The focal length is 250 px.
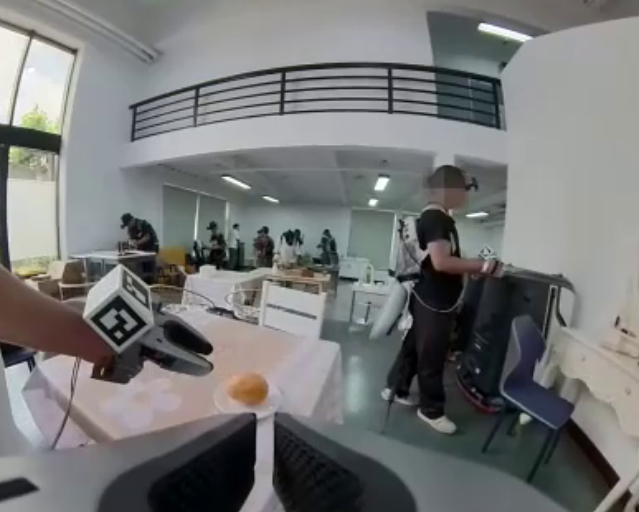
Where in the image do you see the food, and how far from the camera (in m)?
(248, 392), 0.453 m

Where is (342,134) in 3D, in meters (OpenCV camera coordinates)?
(0.341, -1.628, 3.296)

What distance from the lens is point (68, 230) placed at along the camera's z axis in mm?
2907

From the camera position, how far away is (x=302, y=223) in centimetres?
561.8

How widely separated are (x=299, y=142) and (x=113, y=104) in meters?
3.75

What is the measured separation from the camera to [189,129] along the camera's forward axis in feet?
11.98

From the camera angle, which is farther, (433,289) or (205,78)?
(205,78)

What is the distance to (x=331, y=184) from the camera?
5.38 m

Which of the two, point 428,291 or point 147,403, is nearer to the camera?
point 147,403

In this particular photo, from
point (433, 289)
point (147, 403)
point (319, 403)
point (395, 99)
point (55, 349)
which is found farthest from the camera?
point (395, 99)

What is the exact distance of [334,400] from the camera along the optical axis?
720 millimetres

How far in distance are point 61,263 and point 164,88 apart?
365.8cm

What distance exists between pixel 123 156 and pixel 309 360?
543.7 centimetres

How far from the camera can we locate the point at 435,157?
3.23 m

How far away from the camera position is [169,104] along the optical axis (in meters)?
3.76

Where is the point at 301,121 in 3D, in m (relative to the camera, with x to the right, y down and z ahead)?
(-0.203, -1.896, 3.372)

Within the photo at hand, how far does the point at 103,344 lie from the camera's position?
240 millimetres

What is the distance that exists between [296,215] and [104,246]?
4041 millimetres
